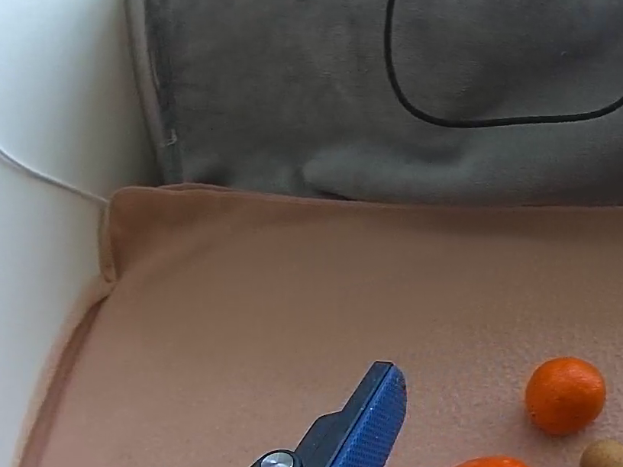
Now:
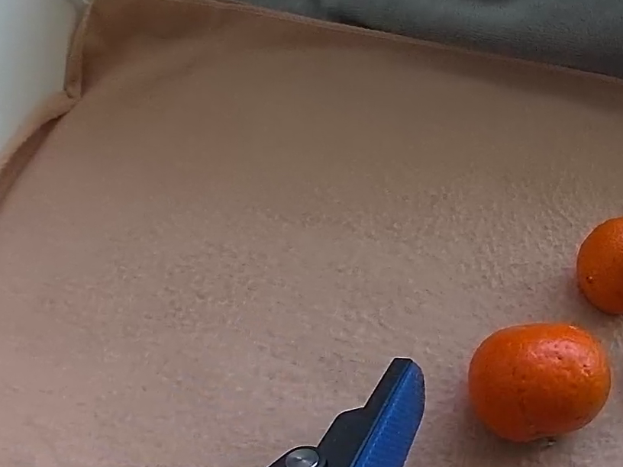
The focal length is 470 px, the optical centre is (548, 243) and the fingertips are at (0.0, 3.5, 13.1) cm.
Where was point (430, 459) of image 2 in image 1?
out of view
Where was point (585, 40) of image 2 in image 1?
[528, 184]
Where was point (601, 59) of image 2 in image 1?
[549, 195]
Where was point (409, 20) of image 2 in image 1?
[377, 189]
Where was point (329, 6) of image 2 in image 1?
[310, 181]
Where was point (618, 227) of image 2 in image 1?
[550, 369]
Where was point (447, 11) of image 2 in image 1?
[407, 177]
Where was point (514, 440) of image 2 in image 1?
out of view
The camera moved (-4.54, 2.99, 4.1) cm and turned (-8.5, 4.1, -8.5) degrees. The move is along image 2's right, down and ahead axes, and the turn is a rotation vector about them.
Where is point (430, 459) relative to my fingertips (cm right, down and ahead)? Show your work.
In image 1: out of view, so can't triangulate
Depth ≈ 12.1 cm
Right of the camera ≈ -3.4 cm
Down from the camera ≈ 6.2 cm
Offset = (right, down, depth) − fingertips = (-3.4, 6.2, 12.1) − (0.0, 3.5, 13.1) = (-3.4, 2.7, -1.0) cm
Would the fingertips close on that exact spot? no
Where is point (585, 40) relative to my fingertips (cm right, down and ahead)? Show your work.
In image 1: (528, 184)
Lens distortion: large, but it mostly cancels out here
With the camera's turn undone = (528, 184) rotated by (8.5, -4.1, 8.5) degrees = (508, 106)
Shift in x = 508 − 585 = -77 px
Pixels from centre = 508 − 548 = -40 px
Depth = (focal length × move right − pixels from centre × move ahead) / shift = (470 × (-4.54) − (-40) × 4.1) / (-77) = (-2133.8 − (-164)) / (-77) = -1969.8 / (-77) = 25.6 cm
Right of the camera ≈ 2.2 cm
Down from the camera ≈ -11.9 cm
Offset = (right, down, depth) − fingertips = (2.2, -11.9, 25.6) − (0.0, 3.5, 13.1) = (2.2, -15.4, 12.5) cm
Would the fingertips close on that exact spot? no
